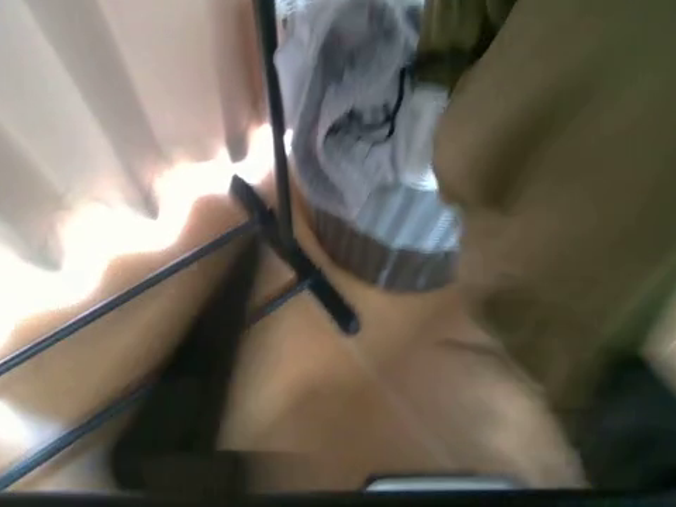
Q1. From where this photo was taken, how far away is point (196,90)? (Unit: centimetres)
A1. 73.8 centimeters from the camera.

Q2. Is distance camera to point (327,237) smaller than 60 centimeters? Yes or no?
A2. No.

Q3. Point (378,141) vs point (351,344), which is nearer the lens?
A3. It's point (378,141).

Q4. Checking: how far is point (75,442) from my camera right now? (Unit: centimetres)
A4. About 68.9 centimeters from the camera.

